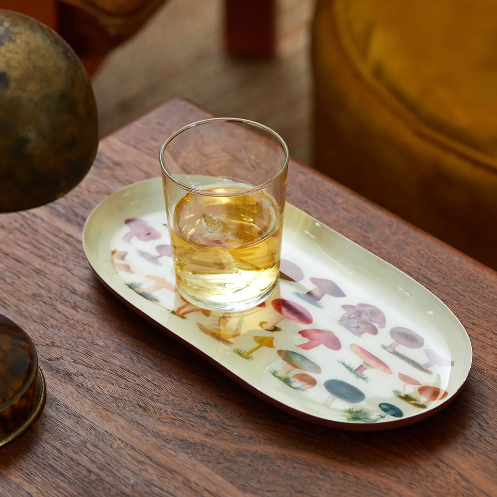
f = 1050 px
From where the picture was taken, the point at (x=137, y=272) is about seventy-two centimetres away.
Relative to the camera, the printed mushroom tray at pixel (x=304, y=327) sits at a depth of sixty-eight centimetres.
The clear glass tumbler has a depth from the camera of sixty-eight centimetres.
